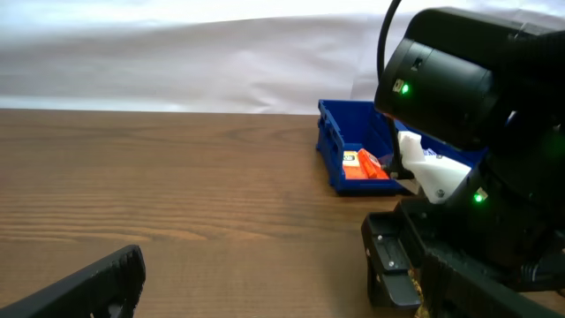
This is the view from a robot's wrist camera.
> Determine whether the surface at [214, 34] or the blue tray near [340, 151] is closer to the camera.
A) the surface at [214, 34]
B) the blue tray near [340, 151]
B
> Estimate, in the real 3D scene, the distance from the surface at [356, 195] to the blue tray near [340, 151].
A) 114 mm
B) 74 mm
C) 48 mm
B
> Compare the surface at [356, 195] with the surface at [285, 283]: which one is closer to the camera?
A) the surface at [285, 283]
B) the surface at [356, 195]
A
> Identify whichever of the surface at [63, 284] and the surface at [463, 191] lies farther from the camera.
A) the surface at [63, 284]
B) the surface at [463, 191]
B
